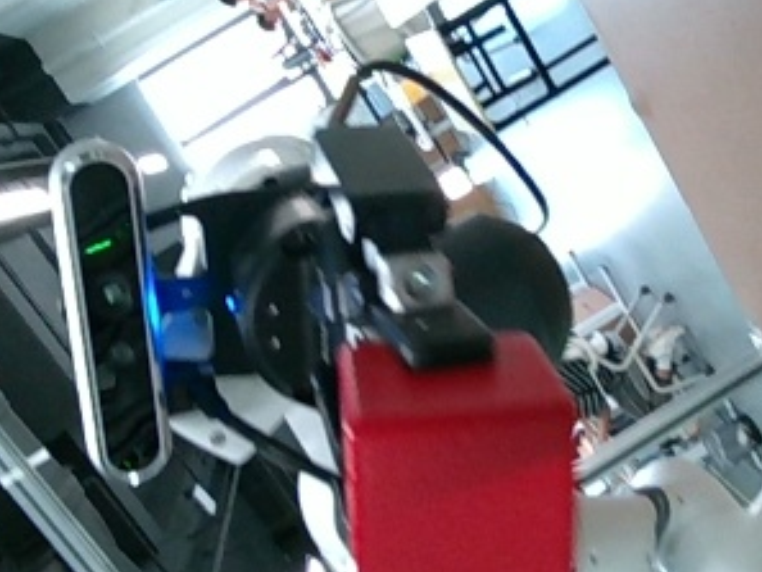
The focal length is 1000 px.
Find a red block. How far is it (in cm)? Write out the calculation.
Location: (457, 455)
Edge pixels: (344, 486), (570, 469)
Apparent span = √((570 - 344)² + (486 - 469)²) = 227 px
Actual span ≈ 5.0 cm
Depth = focal length · actual span / apparent span = 1000 · 5.0 / 227 = 22.0 cm
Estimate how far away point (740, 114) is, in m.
1.257
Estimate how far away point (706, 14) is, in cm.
118.6
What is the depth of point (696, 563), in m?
1.037
